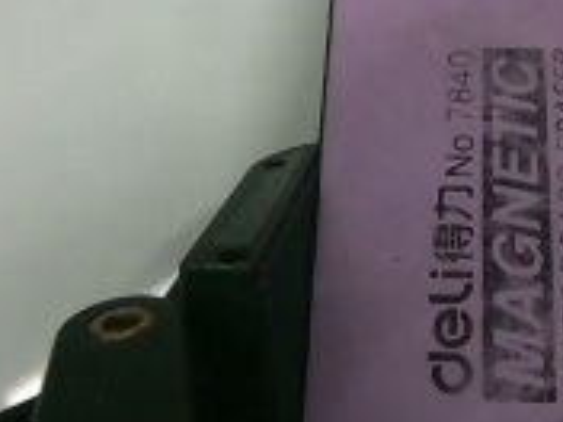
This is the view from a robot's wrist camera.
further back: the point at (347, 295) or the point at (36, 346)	the point at (36, 346)
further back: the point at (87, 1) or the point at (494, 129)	the point at (87, 1)
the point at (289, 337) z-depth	7.7 centimeters
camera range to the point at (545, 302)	7.5 centimeters
